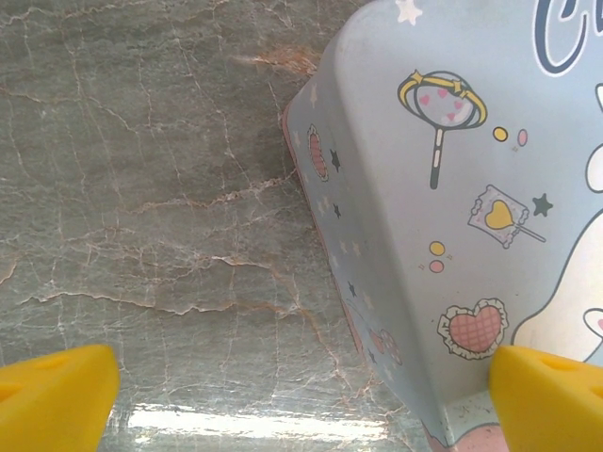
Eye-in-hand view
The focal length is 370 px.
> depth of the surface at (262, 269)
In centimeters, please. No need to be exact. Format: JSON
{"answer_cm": 15}
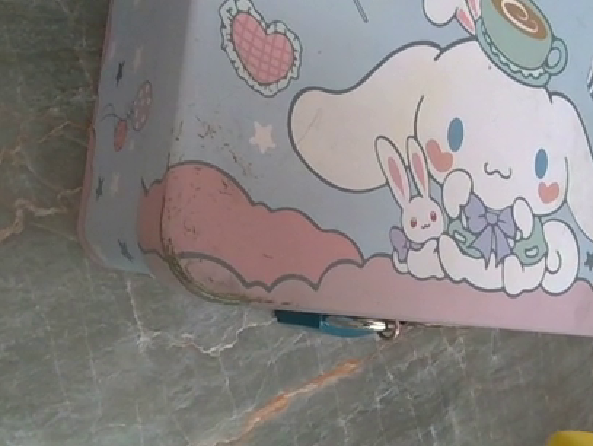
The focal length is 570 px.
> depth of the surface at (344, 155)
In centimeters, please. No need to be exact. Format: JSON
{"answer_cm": 12}
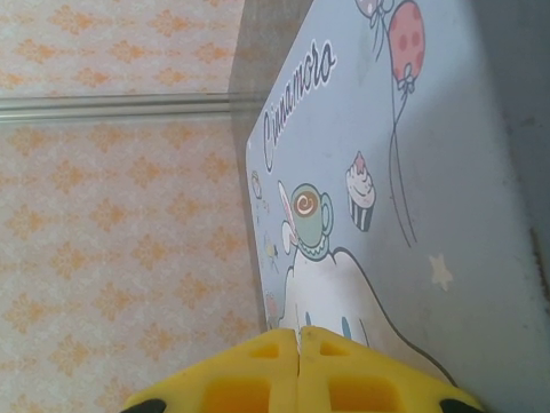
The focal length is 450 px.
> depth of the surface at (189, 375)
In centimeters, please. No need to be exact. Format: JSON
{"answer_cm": 7}
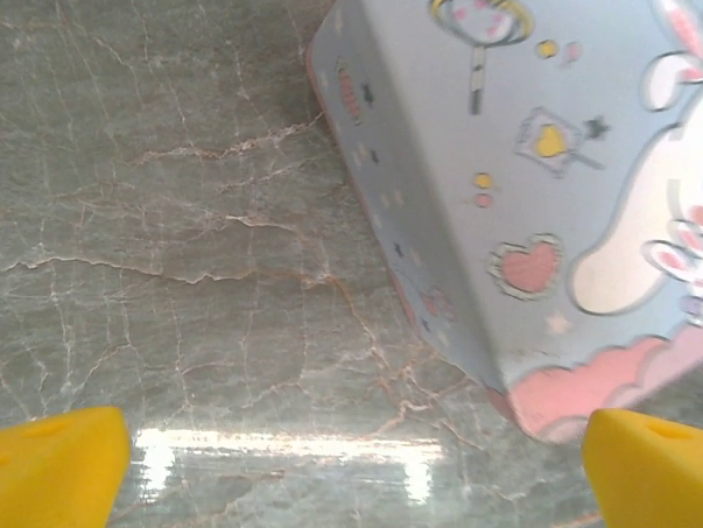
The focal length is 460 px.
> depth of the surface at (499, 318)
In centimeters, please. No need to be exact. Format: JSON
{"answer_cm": 11}
